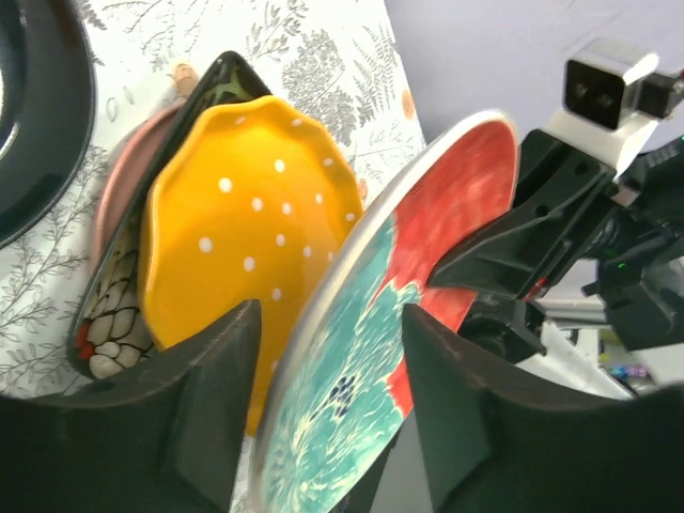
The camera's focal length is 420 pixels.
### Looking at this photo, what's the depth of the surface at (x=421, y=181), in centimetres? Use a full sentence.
The surface at (x=421, y=181) lies at roughly 16.3 centimetres from the camera.

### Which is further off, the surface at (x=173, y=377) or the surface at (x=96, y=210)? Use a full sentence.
When the surface at (x=173, y=377) and the surface at (x=96, y=210) are compared by camera distance, the farther is the surface at (x=96, y=210).

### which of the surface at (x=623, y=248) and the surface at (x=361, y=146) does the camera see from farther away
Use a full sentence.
In this photo, of the surface at (x=623, y=248) and the surface at (x=361, y=146), the more distant one is the surface at (x=361, y=146).

